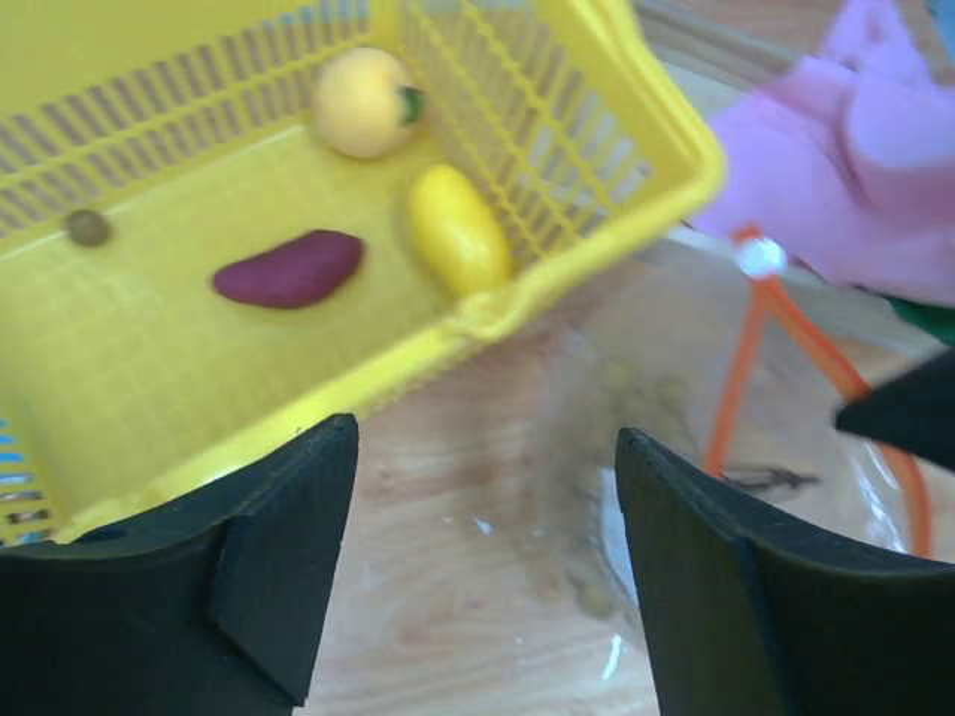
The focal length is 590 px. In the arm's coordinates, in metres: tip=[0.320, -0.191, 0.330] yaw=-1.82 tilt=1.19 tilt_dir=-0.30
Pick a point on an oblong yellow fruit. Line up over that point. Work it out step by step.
Oblong yellow fruit: at (458, 237)
Spot straight below the gripper: (432, 511)
Error right in the image ≈ 0.007 m
Error up in the image ≈ 0.197 m
Image right, in the arm's axes = (cos(yaw), sin(yaw)) = (cos(-1.82), sin(-1.82)) = (-0.247, -0.969)
Image up, in the arm's axes = (-sin(yaw), cos(yaw)) = (0.969, -0.247)
Move = error right × image right + error up × image up = 0.007 × (-0.247, -0.969) + 0.197 × (0.969, -0.247) = (0.189, -0.055) m
New position = tip + move = (0.320, -0.191) + (0.189, -0.055) = (0.509, -0.246) m
Length of the move = √(0.189² + (-0.055)²) = 0.197 m
Lined up already (within 0.02 m)? 0.197 ≥ 0.02, so no
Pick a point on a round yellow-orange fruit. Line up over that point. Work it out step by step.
Round yellow-orange fruit: at (366, 100)
Spot straight below the gripper: (432, 511)
Error right in the image ≈ -0.069 m
Error up in the image ≈ 0.293 m
Image right, in the arm's axes = (cos(yaw), sin(yaw)) = (cos(-1.82), sin(-1.82)) = (-0.247, -0.969)
Image up, in the arm's axes = (-sin(yaw), cos(yaw)) = (0.969, -0.247)
Move = error right × image right + error up × image up = -0.069 × (-0.247, -0.969) + 0.293 × (0.969, -0.247) = (0.301, -0.006) m
New position = tip + move = (0.320, -0.191) + (0.301, -0.006) = (0.621, -0.197) m
Length of the move = √(0.301² + (-0.006)²) = 0.301 m
Lined up already (within 0.02 m)? 0.301 ≥ 0.02, so no
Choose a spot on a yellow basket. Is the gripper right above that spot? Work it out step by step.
Yellow basket: at (157, 115)
Spot straight below the gripper: (432, 511)
Error right in the image ≈ -0.217 m
Error up in the image ≈ 0.267 m
Image right, in the arm's axes = (cos(yaw), sin(yaw)) = (cos(-1.82), sin(-1.82)) = (-0.247, -0.969)
Image up, in the arm's axes = (-sin(yaw), cos(yaw)) = (0.969, -0.247)
Move = error right × image right + error up × image up = -0.217 × (-0.247, -0.969) + 0.267 × (0.969, -0.247) = (0.312, 0.144) m
New position = tip + move = (0.320, -0.191) + (0.312, 0.144) = (0.632, -0.047) m
Length of the move = √(0.312² + 0.144²) = 0.344 m
Lined up (within 0.02 m)? 0.344 ≥ 0.02, so no
